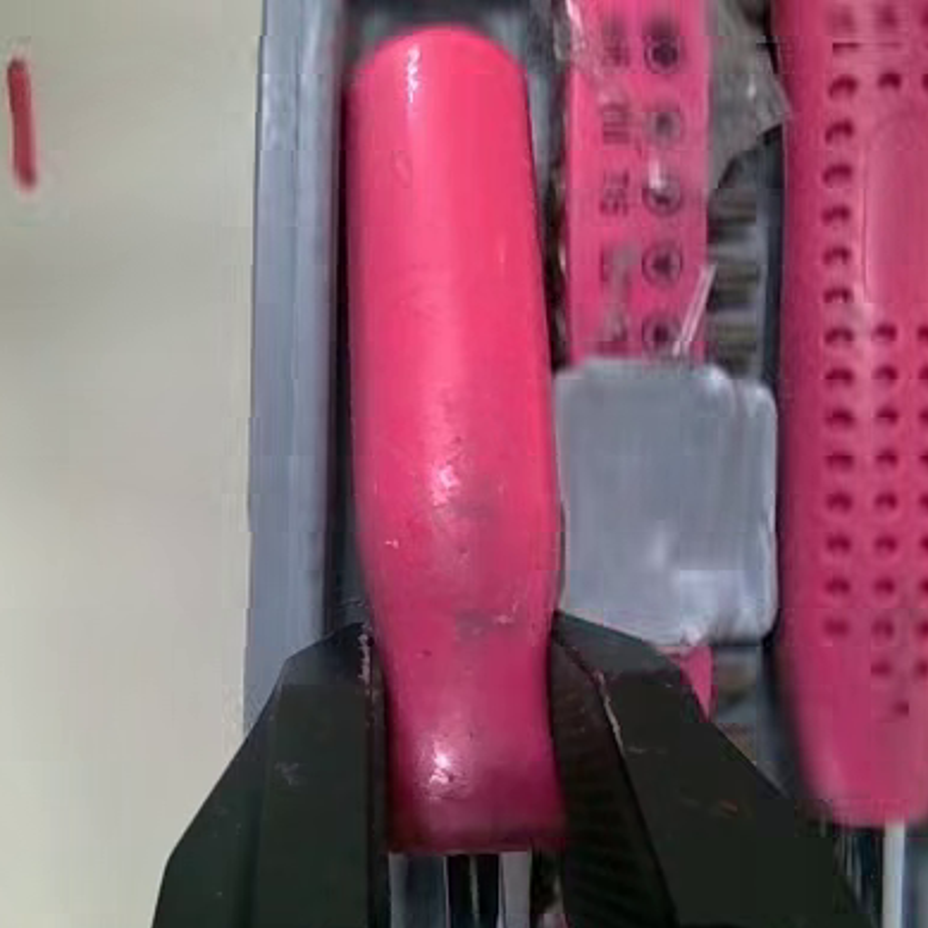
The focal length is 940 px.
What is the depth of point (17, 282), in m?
0.128
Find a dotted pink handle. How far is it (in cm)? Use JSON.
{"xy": [869, 359], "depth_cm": 10.6}
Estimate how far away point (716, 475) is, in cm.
10.8
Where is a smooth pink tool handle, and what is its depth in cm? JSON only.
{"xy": [440, 475], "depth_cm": 9.2}
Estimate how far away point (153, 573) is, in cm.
12.7
